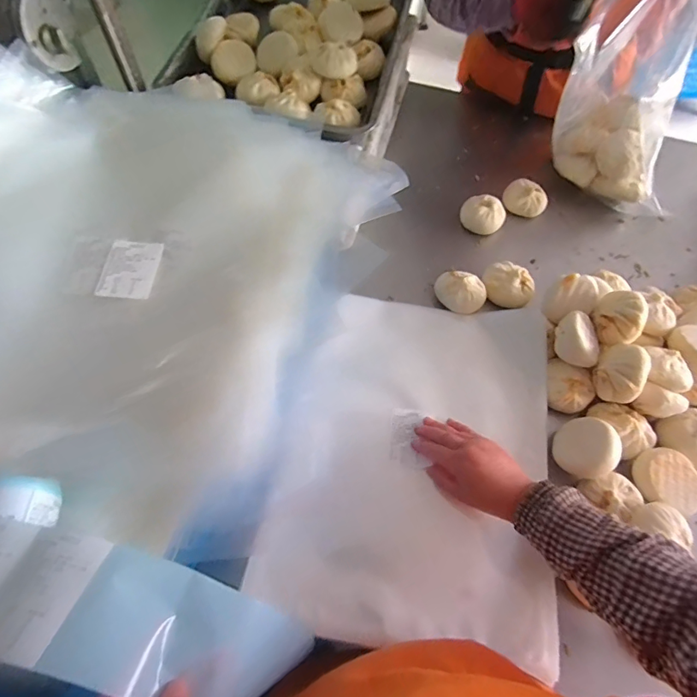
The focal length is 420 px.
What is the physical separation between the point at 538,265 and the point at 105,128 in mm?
713

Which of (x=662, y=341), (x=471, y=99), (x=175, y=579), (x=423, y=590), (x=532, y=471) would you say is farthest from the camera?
(x=471, y=99)

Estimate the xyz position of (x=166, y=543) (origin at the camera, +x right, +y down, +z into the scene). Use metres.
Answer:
(-0.155, 0.166, 0.360)

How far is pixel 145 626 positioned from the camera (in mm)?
291

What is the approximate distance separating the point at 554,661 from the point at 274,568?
1.030 ft

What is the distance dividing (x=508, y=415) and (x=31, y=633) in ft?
1.739

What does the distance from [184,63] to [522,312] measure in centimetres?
76.6

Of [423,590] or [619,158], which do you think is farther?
[619,158]

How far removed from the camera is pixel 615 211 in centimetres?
81.7

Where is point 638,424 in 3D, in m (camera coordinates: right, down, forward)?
(0.381, 0.100, 0.556)

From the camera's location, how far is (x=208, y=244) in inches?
20.50

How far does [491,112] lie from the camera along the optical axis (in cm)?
95.8

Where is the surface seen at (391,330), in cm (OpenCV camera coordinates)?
(6.4, -2.7, 62.7)

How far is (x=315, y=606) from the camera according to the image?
461 mm

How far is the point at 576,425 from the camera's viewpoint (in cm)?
55.3

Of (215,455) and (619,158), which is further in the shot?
(619,158)

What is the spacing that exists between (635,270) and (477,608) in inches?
24.25

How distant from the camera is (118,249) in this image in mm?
516

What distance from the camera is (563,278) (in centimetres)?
59.5

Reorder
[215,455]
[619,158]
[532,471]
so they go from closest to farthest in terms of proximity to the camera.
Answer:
[215,455] → [532,471] → [619,158]

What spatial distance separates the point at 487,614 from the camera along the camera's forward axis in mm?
475

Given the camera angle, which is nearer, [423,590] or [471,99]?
[423,590]

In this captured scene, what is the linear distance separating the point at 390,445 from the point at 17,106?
2.142 feet
